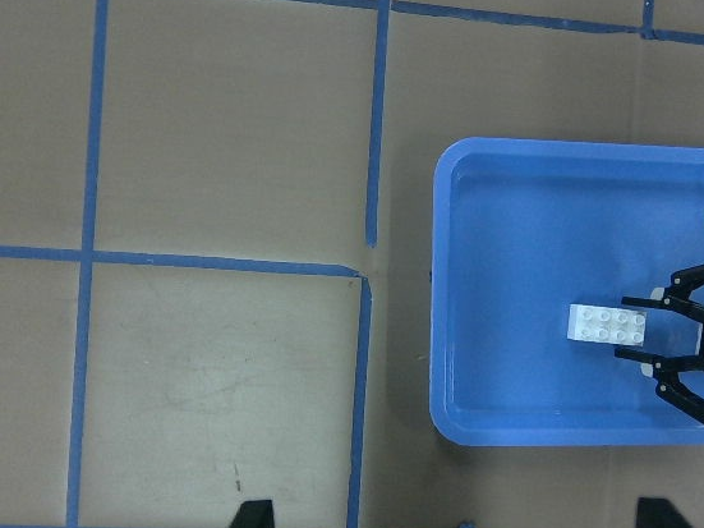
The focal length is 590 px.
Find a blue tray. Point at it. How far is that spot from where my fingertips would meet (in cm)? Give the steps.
Where the fingertips would meet: pixel (458, 505), depth: about 16.0 cm
Blue tray: pixel (550, 225), depth: about 54.7 cm
Forward = object depth - fingertip depth = 54.7 - 16.0 = 38.7 cm
Right of the fingertips: about 11.5 cm
Down from the fingertips: about -11.9 cm
Straight-line distance = sqrt(forward^2 + right^2 + down^2) = sqrt(38.7^2 + 11.5^2 + (-11.9)^2) = 42.1 cm
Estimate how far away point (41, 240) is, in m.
0.51
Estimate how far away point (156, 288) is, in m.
0.52
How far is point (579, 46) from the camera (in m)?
0.55
